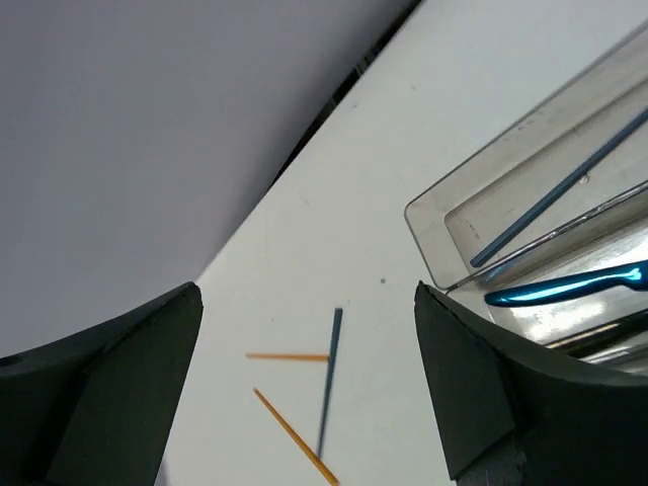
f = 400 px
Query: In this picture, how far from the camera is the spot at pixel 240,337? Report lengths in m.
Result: 0.626
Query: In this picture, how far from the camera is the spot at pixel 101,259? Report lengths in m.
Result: 0.610
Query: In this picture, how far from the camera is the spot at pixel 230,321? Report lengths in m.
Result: 0.653
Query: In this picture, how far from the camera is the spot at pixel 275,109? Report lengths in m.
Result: 0.483
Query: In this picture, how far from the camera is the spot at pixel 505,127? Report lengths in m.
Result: 0.330
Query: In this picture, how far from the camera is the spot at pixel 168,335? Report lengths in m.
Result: 0.118
